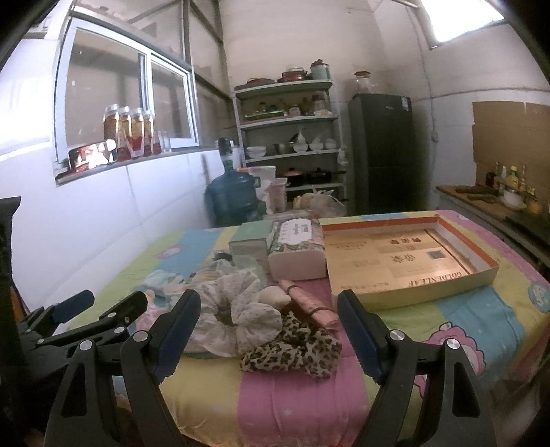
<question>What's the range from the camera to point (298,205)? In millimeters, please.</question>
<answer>1489</answer>
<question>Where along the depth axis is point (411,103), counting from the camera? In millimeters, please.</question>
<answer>1555</answer>
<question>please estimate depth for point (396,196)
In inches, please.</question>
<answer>70.0</answer>
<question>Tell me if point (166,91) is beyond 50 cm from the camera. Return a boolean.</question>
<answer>true</answer>
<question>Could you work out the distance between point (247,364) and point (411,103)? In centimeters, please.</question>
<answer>256.3</answer>
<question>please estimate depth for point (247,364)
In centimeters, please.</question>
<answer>18.1</answer>
